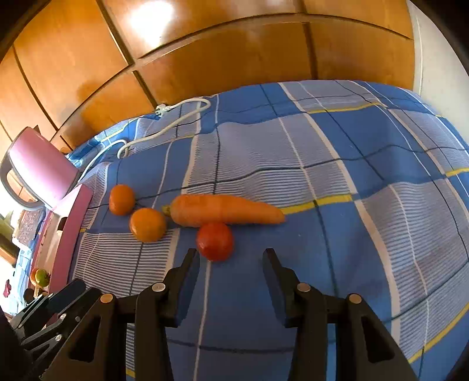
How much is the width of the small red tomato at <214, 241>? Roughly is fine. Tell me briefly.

About 29 mm, judging by the image.

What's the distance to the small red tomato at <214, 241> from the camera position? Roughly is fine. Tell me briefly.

That's 127 mm.

